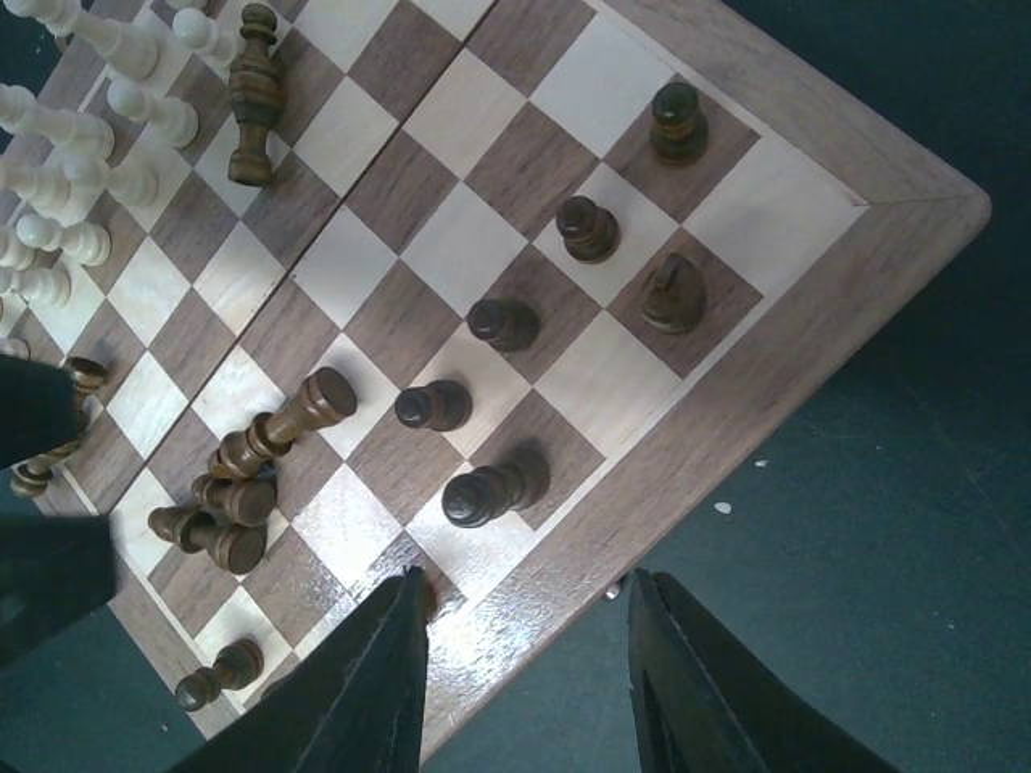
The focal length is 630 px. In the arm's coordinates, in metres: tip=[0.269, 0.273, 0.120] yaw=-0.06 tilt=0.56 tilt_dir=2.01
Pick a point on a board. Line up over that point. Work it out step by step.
Board: pixel (430, 157)
Going straight down, the gripper lands at: (614, 515)
Offset right in the image ~ -0.056 m
Offset up in the image ~ 0.109 m
Image right, in the arm's axes = (cos(yaw), sin(yaw)) = (cos(-0.06), sin(-0.06)) = (0.998, -0.060)
Image up, in the arm's axes = (-sin(yaw), cos(yaw)) = (0.060, 0.998)
Move = offset right * image right + offset up * image up = -0.056 * (0.998, -0.060) + 0.109 * (0.060, 0.998) = (-0.049, 0.112) m
Goal = tip + move = (0.269, 0.273) + (-0.049, 0.112) = (0.220, 0.385) m
Length of the move = sqrt((-0.049)**2 + 0.112**2) = 0.122 m
Lined up before the move (within 0.02 m)? 0.122 >= 0.02, so no
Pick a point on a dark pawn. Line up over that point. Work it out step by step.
Dark pawn: pixel (588, 229)
Going straight down, the gripper lands at: (614, 515)
Offset right in the image ~ -0.001 m
Offset up in the image ~ 0.074 m
Image right, in the arm's axes = (cos(yaw), sin(yaw)) = (cos(-0.06), sin(-0.06)) = (0.998, -0.060)
Image up, in the arm's axes = (-sin(yaw), cos(yaw)) = (0.060, 0.998)
Move = offset right * image right + offset up * image up = -0.001 * (0.998, -0.060) + 0.074 * (0.060, 0.998) = (0.003, 0.074) m
Goal = tip + move = (0.269, 0.273) + (0.003, 0.074) = (0.272, 0.347) m
Length of the move = sqrt(0.003**2 + 0.074**2) = 0.074 m
Lined up before the move (within 0.02 m)? 0.074 >= 0.02, so no
